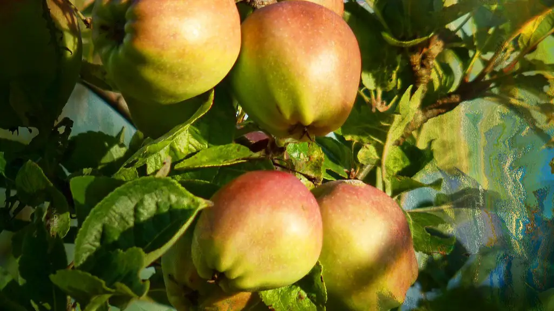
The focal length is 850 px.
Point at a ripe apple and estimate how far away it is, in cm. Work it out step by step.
Position in the image: (258, 232)
Opposite edges: (197, 270), (315, 198)
Size in pixels = √((315 − 197)² + (270 − 198)²) = 138 px
True size ≈ 7.4 cm
Distance from the camera = focal length × true size / size in pixels = 850 × 7.4 / 138 = 45.6 cm
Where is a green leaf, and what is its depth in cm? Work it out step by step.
Position in the image: (137, 220)
Opposite edges: (75, 246), (208, 201)
Size in pixels = √((208 − 75)² + (246 − 201)²) = 140 px
True size ≈ 7.4 cm
Distance from the camera = focal length × true size / size in pixels = 850 × 7.4 / 140 = 44.9 cm
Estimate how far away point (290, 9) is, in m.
0.50
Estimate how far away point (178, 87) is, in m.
0.47
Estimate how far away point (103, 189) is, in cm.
46.3
